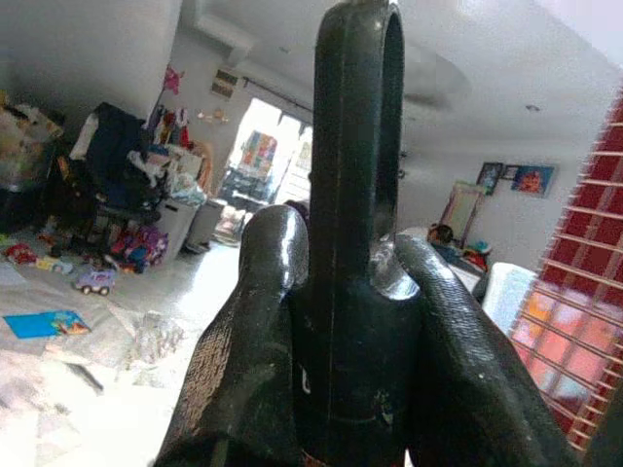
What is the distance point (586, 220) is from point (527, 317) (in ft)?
0.61

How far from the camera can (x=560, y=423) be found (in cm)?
57.6

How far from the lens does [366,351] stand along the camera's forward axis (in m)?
0.06

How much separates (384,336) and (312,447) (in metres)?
0.02

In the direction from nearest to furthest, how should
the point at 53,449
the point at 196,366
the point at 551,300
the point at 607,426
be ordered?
the point at 196,366, the point at 607,426, the point at 551,300, the point at 53,449

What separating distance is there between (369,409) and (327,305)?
18mm

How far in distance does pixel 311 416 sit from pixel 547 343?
695 millimetres

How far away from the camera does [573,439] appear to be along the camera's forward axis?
556mm

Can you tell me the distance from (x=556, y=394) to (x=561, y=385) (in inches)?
0.60

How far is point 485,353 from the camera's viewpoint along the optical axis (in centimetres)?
5.5

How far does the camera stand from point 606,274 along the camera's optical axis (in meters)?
0.58

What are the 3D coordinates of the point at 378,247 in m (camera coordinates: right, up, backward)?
(0.010, -0.002, -0.064)

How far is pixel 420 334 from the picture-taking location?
0.210 ft

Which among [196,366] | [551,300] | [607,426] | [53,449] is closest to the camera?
[196,366]

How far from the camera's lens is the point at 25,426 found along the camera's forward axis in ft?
4.00

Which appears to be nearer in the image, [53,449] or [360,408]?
[360,408]

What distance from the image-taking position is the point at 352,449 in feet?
0.21

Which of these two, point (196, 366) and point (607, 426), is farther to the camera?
point (607, 426)

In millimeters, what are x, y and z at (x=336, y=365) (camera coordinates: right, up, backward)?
(4, -21, -63)

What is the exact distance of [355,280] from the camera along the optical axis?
61 mm

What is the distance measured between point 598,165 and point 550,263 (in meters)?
0.17

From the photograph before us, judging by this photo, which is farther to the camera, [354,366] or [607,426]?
[607,426]

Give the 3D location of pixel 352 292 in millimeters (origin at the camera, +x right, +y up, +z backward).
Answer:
(6, -9, -61)
